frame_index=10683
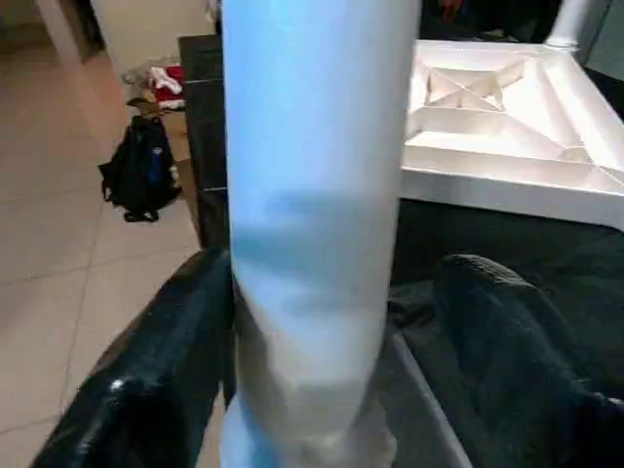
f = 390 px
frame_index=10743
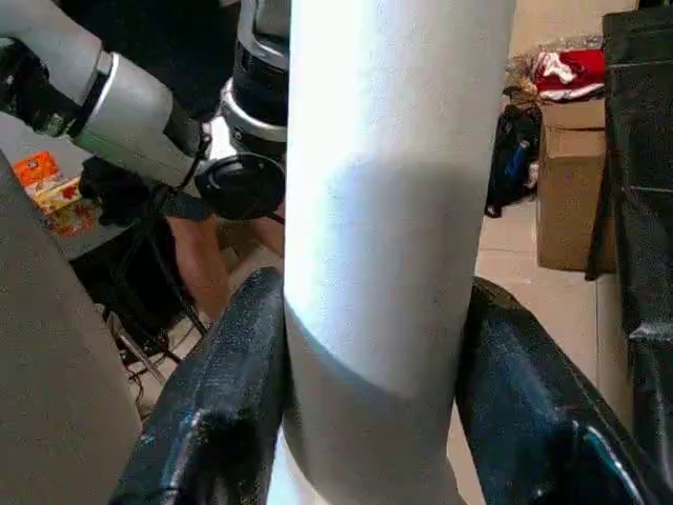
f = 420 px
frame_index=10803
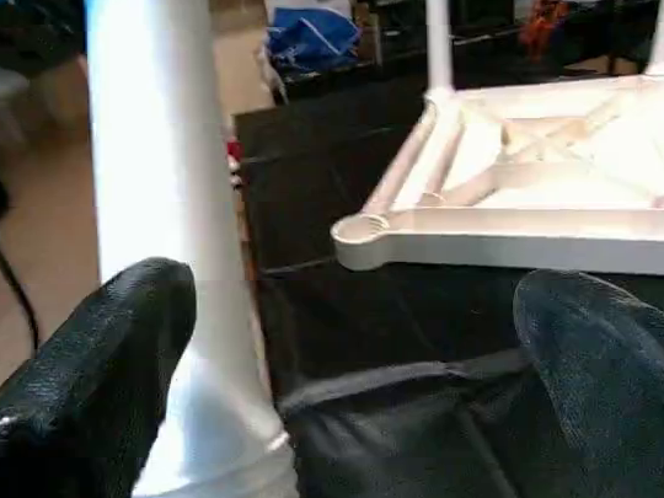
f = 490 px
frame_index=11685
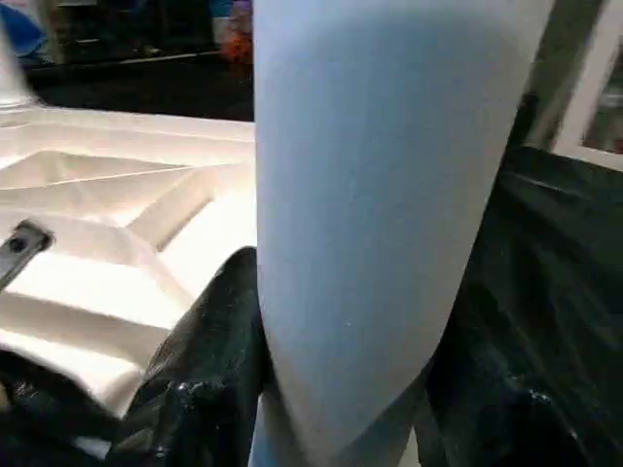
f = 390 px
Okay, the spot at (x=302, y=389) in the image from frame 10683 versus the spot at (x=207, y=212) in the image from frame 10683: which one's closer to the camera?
The spot at (x=302, y=389) in the image from frame 10683.

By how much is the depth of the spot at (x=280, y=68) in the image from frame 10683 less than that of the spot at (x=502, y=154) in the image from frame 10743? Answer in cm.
158.9 cm.

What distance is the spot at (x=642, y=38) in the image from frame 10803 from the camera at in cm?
159.5 cm.

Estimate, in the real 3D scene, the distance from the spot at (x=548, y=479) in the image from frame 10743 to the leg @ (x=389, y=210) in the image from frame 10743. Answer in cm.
4.7 cm.

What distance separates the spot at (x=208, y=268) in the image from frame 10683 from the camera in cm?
8.5 cm.

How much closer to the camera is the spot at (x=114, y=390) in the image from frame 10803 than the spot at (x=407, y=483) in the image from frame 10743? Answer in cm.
2.0 cm.

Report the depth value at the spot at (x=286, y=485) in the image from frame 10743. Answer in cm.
9.1 cm.

